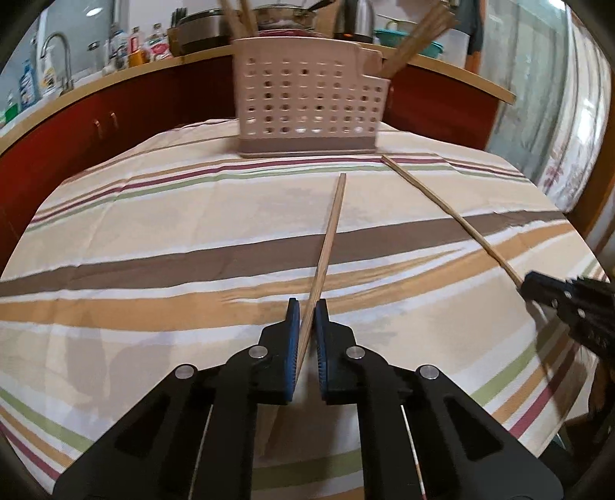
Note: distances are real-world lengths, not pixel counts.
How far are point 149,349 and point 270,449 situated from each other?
0.278 ft

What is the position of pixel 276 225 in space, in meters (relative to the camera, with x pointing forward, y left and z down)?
(0.182, 0.025, -0.018)

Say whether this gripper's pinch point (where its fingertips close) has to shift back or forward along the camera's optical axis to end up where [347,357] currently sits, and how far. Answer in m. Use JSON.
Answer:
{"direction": "back", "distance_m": 0.056}

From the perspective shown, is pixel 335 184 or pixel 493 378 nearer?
pixel 493 378

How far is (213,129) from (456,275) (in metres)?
0.444

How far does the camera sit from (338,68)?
20.2cm

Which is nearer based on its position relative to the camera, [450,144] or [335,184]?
[335,184]

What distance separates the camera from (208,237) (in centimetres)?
16.8

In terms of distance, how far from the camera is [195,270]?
147mm

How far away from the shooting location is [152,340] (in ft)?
0.356

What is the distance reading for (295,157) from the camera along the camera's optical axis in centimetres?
26.9

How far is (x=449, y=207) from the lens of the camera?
211 mm

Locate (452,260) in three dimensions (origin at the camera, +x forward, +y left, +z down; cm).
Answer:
(16.5, -11.6, 1.0)

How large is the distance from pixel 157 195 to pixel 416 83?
673 millimetres

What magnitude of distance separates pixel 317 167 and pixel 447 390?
239 millimetres

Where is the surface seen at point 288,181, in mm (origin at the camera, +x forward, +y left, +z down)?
(228, 19, -66)

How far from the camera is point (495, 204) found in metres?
0.235

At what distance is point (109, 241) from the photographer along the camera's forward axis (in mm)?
159

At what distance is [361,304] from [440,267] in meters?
0.075

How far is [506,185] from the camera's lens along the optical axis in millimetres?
292

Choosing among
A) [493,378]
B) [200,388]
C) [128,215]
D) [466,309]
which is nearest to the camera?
[200,388]

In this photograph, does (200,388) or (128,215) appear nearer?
(200,388)

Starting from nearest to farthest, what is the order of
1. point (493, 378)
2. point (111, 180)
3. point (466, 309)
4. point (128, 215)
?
1. point (493, 378)
2. point (466, 309)
3. point (128, 215)
4. point (111, 180)

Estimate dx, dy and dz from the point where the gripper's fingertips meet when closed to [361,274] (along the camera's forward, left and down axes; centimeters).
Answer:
(2.2, -3.5, -1.8)

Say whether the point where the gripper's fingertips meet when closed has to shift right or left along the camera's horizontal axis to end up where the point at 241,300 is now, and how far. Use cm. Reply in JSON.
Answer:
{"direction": "left", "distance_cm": 3.9}

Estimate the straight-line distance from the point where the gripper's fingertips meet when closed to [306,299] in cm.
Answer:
0.9

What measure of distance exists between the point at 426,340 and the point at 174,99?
1006mm
